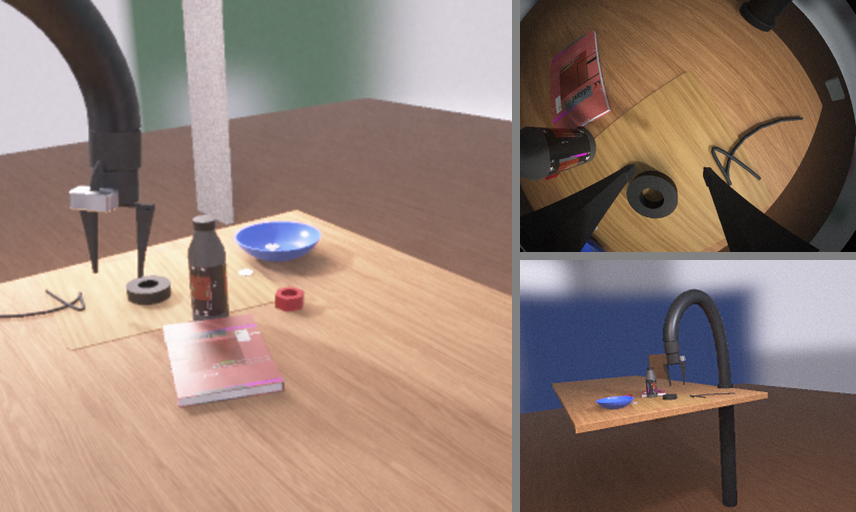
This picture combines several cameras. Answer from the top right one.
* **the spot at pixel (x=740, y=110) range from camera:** 177 mm
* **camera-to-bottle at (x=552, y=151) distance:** 67 mm
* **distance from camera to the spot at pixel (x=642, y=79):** 162 mm
